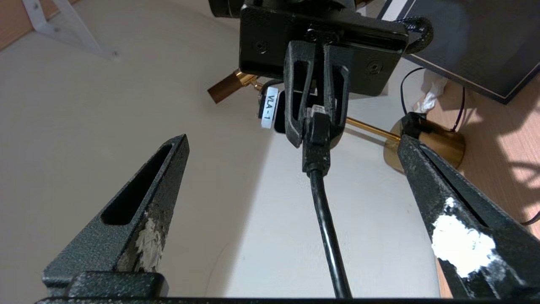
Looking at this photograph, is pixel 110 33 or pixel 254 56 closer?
pixel 254 56

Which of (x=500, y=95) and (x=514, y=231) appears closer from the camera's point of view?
(x=514, y=231)

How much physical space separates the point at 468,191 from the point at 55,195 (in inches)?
17.44

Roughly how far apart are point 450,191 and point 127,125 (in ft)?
1.547

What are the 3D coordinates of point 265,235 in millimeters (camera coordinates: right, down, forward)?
(-8, 125, 433)

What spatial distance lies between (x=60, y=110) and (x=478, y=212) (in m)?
0.524

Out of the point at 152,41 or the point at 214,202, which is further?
the point at 152,41

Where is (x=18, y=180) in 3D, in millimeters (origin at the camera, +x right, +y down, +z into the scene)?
(-326, 32, 354)

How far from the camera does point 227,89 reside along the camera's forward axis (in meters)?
0.521

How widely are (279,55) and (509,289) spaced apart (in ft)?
0.576

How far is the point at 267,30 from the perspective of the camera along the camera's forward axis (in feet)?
0.604

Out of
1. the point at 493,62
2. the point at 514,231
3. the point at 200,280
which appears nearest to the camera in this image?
the point at 514,231

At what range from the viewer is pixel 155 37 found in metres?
0.576

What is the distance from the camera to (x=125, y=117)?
1.493ft

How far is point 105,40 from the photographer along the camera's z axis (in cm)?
52.6

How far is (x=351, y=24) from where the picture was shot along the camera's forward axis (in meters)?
0.177

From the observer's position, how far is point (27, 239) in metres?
0.325

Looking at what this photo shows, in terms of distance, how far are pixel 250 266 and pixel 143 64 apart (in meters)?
0.419

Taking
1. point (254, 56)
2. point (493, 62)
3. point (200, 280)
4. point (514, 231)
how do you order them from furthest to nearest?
point (493, 62)
point (200, 280)
point (254, 56)
point (514, 231)

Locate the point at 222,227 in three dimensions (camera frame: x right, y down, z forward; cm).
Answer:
(-7.3, 10.8, 41.6)

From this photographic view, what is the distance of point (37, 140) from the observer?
0.389 metres

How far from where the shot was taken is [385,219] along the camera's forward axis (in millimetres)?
535

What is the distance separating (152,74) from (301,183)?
1.147 ft
